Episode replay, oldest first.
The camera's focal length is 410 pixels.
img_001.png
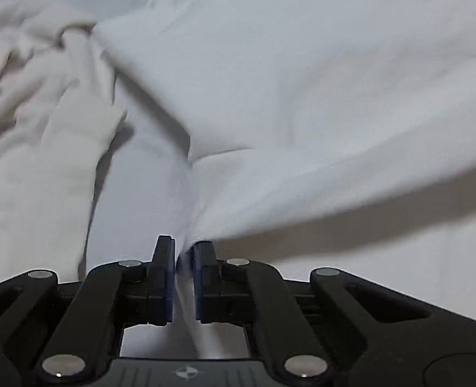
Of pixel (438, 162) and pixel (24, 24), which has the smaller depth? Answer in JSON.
{"estimate": "pixel (438, 162)"}
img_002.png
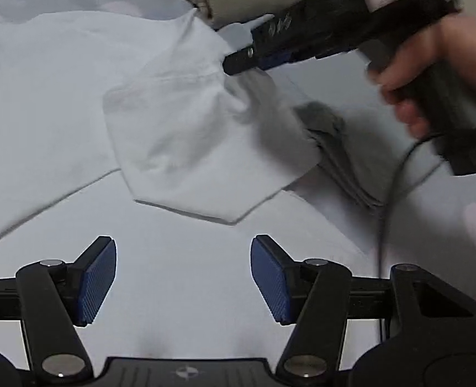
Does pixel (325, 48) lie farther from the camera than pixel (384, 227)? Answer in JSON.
{"estimate": false}
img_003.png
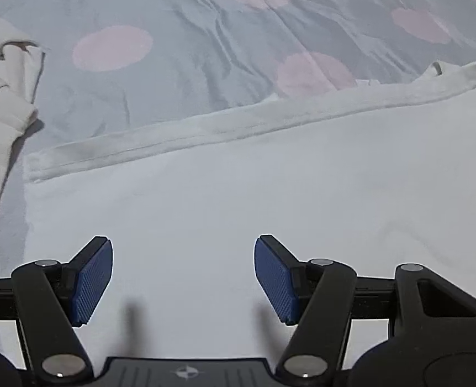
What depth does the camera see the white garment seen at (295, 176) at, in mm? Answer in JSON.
{"estimate_mm": 267}
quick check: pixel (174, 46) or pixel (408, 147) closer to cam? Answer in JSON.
{"estimate": "pixel (408, 147)"}
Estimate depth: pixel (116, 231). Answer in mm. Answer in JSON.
{"estimate_mm": 236}
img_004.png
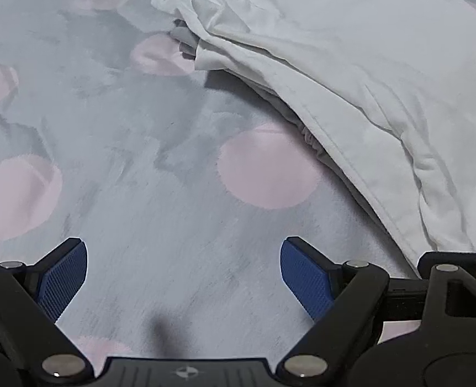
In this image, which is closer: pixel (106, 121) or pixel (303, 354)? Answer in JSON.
{"estimate": "pixel (303, 354)"}
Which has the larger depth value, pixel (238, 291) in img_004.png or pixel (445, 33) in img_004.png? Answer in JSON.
{"estimate": "pixel (445, 33) in img_004.png"}
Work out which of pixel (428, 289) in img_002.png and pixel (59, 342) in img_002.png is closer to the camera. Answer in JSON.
{"estimate": "pixel (59, 342) in img_002.png"}
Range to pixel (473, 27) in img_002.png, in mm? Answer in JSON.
{"estimate_mm": 218}
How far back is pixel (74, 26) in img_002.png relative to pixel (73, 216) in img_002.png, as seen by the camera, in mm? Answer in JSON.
{"estimate_mm": 127}
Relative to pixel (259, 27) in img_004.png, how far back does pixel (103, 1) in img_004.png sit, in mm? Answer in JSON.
{"estimate_mm": 76}
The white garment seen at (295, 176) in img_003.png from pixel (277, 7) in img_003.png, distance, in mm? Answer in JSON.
{"estimate_mm": 209}
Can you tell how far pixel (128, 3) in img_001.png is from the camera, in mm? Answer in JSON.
{"estimate_mm": 296}
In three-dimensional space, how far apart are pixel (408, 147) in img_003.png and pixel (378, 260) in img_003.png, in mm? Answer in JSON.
{"estimate_mm": 101}
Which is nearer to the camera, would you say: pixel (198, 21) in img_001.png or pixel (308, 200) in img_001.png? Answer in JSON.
{"estimate": "pixel (308, 200) in img_001.png"}
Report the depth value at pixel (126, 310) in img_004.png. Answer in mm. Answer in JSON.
{"estimate_mm": 202}
